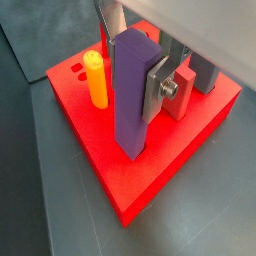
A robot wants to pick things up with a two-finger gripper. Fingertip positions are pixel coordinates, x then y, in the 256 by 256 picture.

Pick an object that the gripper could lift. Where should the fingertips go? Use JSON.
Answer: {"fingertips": [[80, 87], [114, 82]]}

